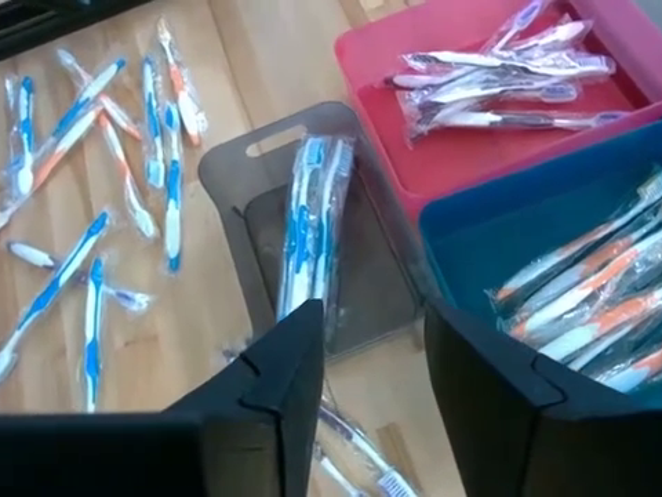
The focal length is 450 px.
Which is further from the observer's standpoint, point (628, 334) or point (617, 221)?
point (617, 221)

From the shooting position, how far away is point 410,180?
0.42 m

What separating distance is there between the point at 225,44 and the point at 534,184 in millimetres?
377

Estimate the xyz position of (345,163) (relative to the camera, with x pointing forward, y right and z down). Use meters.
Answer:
(0.375, 0.012, -0.071)

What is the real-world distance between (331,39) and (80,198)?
12.61 inches

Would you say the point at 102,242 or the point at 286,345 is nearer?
the point at 286,345

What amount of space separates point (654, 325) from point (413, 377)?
0.18m

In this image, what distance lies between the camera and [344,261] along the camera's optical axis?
0.40 meters

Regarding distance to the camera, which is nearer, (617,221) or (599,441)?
(599,441)

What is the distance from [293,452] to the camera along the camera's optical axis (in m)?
0.07

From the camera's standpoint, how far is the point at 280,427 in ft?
0.21

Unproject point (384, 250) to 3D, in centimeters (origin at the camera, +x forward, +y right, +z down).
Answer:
(40.0, 4.7, 0.2)

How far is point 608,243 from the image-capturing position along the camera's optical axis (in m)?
0.36

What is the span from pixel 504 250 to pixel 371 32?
9.14 inches

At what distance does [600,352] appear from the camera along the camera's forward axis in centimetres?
31.9

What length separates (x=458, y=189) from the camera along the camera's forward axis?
0.34 m

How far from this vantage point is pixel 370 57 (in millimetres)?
434

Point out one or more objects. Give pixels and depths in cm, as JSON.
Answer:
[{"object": "grey tray", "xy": [378, 256], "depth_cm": 39.8}]
